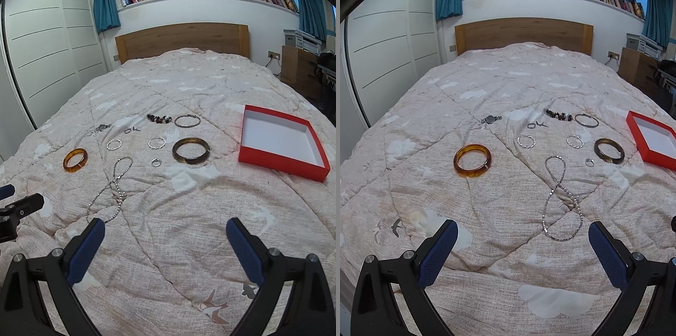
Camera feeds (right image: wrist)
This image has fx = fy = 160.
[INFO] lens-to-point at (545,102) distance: 45.9 centimeters
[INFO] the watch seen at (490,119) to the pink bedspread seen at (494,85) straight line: 29.3 centimeters
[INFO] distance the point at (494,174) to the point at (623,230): 24.2 centimeters
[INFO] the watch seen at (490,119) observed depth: 40.2 centimeters
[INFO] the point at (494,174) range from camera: 28.9 centimeters
